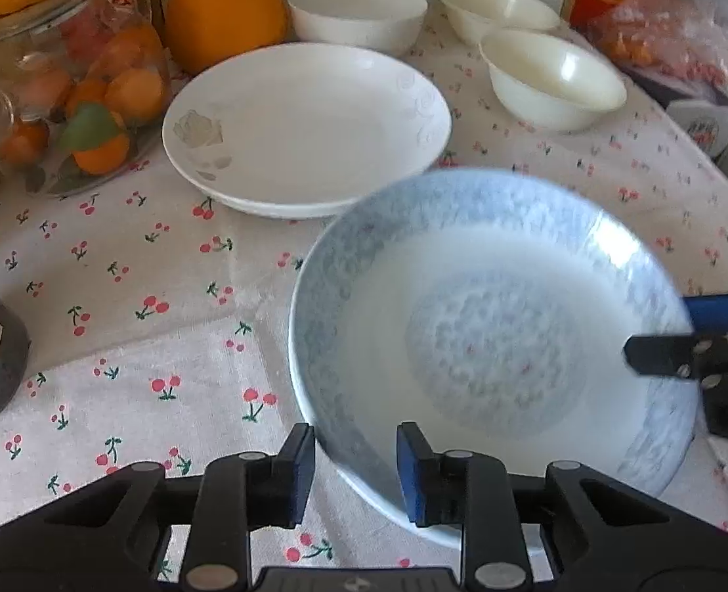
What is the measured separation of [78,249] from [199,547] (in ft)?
0.772

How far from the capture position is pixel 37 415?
0.619 ft

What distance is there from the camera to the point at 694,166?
326 millimetres

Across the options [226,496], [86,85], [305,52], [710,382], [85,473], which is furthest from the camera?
[305,52]

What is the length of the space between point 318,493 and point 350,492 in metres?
0.012

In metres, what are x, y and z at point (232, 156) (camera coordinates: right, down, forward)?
(-0.081, -0.086, 0.284)

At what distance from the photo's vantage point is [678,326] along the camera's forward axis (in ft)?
0.587

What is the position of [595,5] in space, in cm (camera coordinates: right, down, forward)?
(37.5, -47.4, 62.3)

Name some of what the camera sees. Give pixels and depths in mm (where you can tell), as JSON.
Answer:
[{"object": "white plate", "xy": [307, 127], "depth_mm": 310}, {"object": "back bowl", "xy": [356, 16]}, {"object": "worktop", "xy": [130, 282], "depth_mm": 233}, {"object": "blue-patterned plate", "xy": [491, 334], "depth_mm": 204}]

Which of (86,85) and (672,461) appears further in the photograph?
(86,85)

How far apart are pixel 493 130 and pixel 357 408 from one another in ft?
0.783

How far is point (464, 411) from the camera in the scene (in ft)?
0.592

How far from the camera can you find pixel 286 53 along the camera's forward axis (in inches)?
12.60

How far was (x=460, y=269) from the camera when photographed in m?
0.217

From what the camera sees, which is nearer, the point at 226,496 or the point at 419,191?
the point at 226,496

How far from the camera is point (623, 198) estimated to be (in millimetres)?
295

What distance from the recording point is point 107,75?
0.255 metres

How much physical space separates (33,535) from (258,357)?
0.511 feet
